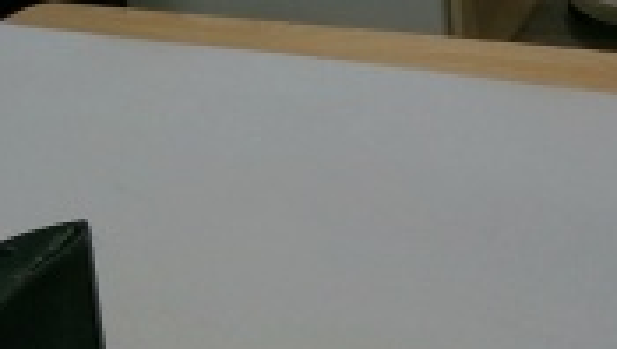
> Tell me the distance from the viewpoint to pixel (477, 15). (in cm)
Looks like 169 cm.
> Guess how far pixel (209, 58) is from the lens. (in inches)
Its depth is about 23 in.
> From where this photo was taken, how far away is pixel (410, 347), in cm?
Roughly 29 cm from the viewpoint.
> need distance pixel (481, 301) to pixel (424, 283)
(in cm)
Just about 3 cm.
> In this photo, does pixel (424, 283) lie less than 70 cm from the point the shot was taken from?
Yes
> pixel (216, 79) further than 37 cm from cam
Yes
